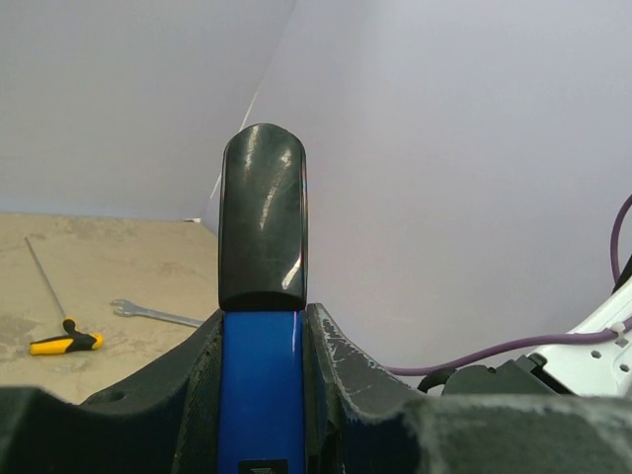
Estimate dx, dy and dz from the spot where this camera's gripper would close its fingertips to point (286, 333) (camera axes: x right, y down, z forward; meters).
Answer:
(0.007, -0.001, -0.035)

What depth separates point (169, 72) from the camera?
2.525 feet

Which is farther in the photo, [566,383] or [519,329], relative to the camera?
[519,329]

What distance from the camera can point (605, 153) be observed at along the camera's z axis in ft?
2.059

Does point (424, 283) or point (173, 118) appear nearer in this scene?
point (424, 283)

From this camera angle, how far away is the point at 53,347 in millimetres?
444

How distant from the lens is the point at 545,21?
2.183 feet

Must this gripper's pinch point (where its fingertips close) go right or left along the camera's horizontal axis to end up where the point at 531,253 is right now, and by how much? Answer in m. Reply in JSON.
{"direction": "right", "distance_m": 0.351}

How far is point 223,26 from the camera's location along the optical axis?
80.3cm

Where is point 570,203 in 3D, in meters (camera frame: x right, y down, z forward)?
(0.380, -0.049, 0.650)

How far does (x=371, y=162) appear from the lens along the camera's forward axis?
2.672 ft

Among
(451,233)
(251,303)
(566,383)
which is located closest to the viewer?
(251,303)

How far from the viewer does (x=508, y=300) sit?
0.693m

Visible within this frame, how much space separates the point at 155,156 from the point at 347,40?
446 millimetres

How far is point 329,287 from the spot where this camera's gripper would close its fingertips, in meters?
0.718

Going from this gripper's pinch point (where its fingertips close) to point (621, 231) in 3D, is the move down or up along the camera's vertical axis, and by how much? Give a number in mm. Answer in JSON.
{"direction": "up", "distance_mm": 34}

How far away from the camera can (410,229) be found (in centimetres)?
77.6

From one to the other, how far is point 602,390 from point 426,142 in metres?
0.539

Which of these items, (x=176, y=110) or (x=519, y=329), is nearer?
(x=519, y=329)

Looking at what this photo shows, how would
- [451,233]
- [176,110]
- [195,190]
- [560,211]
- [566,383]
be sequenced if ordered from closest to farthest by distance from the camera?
[566,383] → [560,211] → [451,233] → [176,110] → [195,190]

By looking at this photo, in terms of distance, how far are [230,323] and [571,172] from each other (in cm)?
68.1

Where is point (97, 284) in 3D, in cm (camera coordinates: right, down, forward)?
(-31.9, 7.0, 59.9)

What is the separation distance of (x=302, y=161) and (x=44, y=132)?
689mm

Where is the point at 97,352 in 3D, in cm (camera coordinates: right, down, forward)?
(-25.9, 13.6, 48.6)

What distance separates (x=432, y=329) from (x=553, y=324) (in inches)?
7.36

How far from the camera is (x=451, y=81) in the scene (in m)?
0.739
